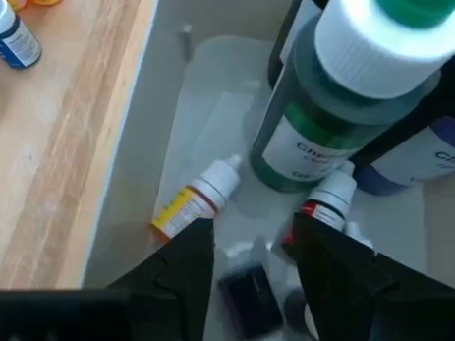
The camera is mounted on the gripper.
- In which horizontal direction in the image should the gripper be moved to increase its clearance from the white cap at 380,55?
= left
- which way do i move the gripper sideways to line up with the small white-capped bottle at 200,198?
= left
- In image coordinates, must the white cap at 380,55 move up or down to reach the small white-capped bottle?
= down
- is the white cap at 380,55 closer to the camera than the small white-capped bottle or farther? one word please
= closer
